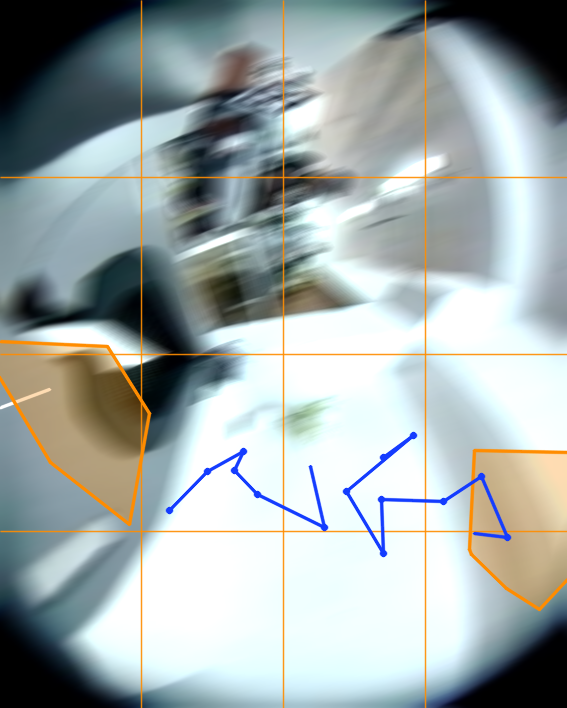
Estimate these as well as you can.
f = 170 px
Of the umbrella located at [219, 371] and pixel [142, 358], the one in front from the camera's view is pixel [142, 358].
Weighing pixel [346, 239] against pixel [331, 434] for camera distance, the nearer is pixel [331, 434].
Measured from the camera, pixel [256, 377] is seventy-six centimetres away.
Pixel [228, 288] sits two hundred twenty-five centimetres from the camera.
